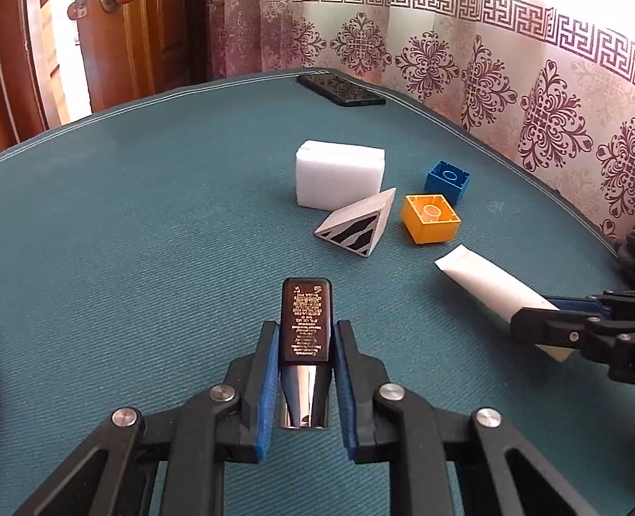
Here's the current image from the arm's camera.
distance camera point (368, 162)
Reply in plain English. The camera is 0.207 m from point (368, 162).
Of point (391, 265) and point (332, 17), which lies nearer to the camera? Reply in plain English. Point (391, 265) is in front.
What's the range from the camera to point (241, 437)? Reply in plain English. Around 0.068 m.
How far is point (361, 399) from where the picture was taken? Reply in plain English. Its depth is about 0.078 m.
